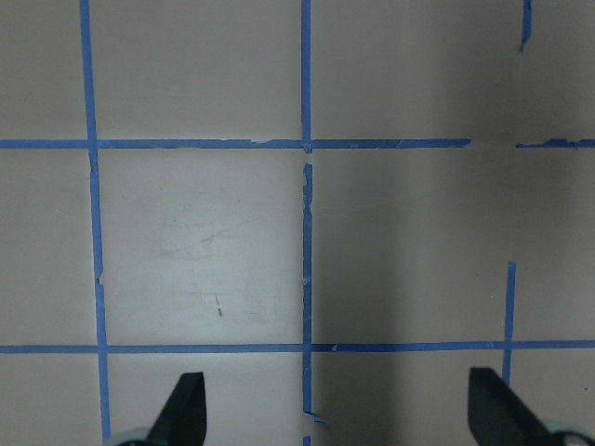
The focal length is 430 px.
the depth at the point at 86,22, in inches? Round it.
Approximately 18 in.
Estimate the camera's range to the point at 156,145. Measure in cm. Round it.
Approximately 48 cm.
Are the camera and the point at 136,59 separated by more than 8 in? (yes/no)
yes
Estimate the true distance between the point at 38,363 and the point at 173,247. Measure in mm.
About 216 mm apart.
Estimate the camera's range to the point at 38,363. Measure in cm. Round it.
Around 51 cm.
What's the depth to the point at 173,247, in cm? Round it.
Somewhere near 50 cm.
